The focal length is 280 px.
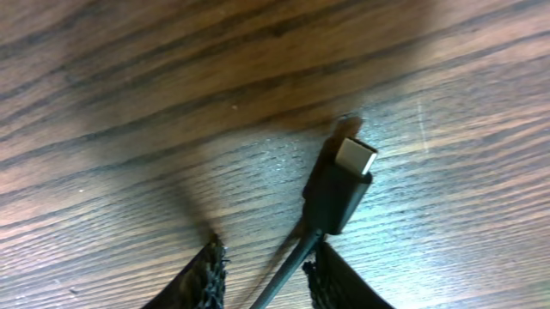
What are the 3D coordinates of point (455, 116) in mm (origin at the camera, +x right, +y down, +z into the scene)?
(43, -9, 65)

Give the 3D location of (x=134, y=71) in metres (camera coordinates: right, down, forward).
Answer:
(-0.029, -0.017, 0.057)

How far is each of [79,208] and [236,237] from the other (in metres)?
0.049

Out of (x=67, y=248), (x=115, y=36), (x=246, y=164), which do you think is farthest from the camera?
(x=67, y=248)

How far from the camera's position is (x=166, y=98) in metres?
0.061

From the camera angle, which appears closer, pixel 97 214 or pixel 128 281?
pixel 97 214

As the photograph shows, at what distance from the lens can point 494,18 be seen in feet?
0.169

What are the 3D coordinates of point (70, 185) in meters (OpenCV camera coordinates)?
(-0.057, 0.009, 0.078)

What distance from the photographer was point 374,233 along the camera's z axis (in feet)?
0.302

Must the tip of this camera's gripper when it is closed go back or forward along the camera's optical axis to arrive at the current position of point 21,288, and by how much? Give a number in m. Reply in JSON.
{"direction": "forward", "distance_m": 0.019}

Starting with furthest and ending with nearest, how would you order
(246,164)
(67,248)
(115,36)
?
(67,248) → (246,164) → (115,36)

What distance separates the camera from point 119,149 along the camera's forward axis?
0.230 ft

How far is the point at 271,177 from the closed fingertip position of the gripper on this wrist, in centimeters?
3.4

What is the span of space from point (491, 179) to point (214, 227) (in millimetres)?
83

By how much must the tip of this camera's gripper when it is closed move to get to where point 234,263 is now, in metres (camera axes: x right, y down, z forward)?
(-0.014, 0.006, 0.008)

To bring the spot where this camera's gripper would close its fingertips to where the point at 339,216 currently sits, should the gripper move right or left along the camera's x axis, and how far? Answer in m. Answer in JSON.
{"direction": "right", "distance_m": 0.018}

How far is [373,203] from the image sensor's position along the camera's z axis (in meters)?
0.083

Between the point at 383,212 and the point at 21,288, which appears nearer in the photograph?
the point at 383,212

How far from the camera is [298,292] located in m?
0.115

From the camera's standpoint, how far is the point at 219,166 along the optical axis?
2.89 inches

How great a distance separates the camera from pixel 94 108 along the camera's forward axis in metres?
0.063

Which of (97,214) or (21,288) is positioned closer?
(97,214)

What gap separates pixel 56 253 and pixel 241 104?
0.092 m

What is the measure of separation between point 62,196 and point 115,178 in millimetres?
19

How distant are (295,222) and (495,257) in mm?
79

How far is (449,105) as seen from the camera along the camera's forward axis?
0.063 metres

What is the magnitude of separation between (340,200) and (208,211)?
0.040 m
